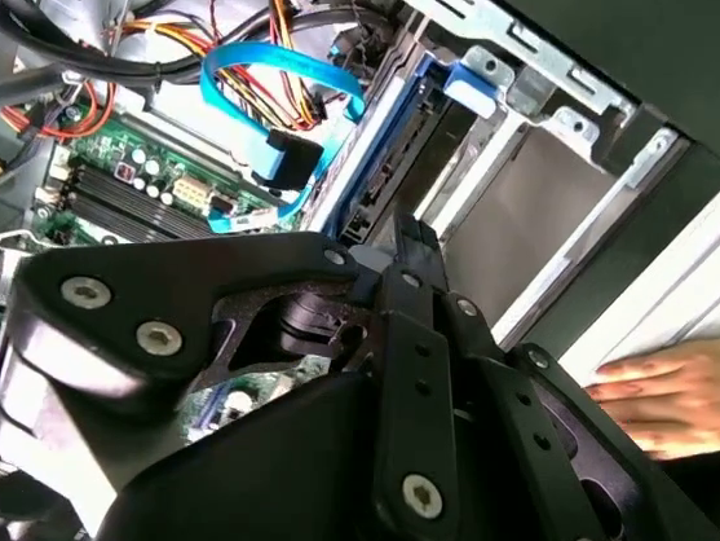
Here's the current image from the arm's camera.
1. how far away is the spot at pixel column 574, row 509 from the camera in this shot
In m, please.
0.074 m
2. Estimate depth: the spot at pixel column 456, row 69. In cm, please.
15.8 cm
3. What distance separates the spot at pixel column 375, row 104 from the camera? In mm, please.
191 mm
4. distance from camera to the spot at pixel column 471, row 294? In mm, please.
280 mm
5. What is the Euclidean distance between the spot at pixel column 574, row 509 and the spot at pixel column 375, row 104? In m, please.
0.154 m
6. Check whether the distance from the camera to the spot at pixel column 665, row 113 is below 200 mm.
yes
